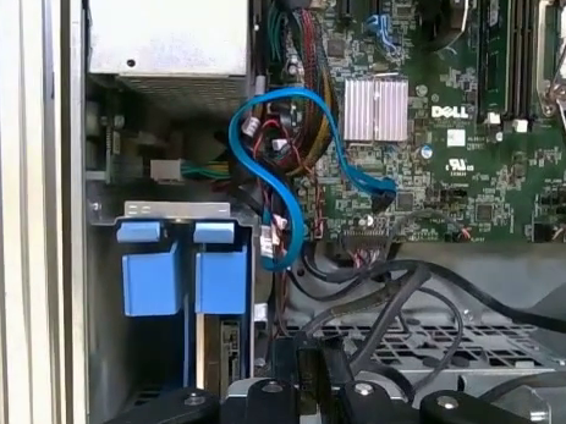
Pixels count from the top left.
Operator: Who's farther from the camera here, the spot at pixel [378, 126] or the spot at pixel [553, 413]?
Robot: The spot at pixel [378, 126].
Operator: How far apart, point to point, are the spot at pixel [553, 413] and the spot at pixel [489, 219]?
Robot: 133 millimeters.
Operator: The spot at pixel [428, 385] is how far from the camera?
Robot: 272 millimeters.
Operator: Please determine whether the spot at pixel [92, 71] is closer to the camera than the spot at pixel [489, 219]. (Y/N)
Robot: Y.
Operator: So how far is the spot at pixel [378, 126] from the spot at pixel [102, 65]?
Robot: 202 millimeters.
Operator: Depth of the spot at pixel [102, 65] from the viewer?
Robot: 185 millimeters.
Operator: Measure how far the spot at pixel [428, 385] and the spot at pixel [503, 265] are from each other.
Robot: 140 millimeters.
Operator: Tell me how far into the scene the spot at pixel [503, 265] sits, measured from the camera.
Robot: 368 millimeters.
